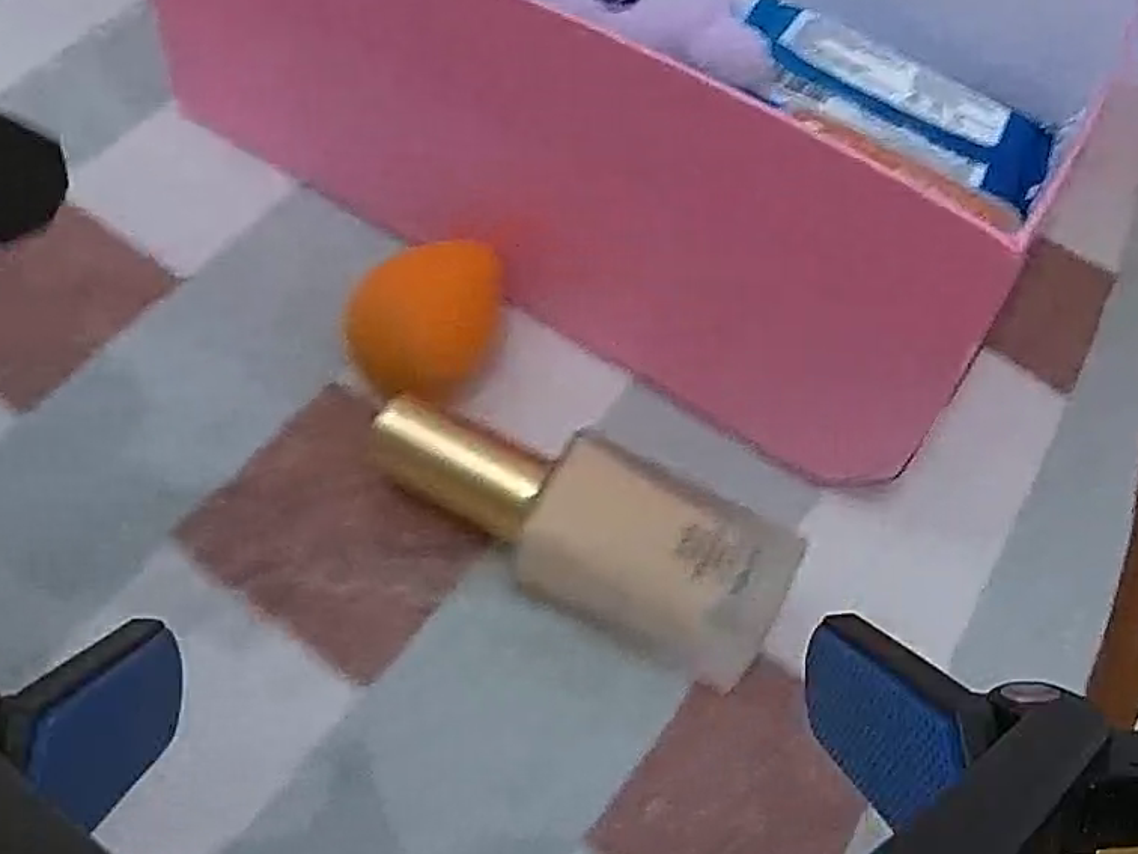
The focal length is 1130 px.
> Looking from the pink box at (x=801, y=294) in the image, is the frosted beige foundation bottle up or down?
Down.
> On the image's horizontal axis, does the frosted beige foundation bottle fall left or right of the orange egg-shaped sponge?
Right.
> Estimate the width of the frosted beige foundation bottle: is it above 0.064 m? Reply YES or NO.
NO.
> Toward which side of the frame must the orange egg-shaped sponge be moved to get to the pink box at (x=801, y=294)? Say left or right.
Right.
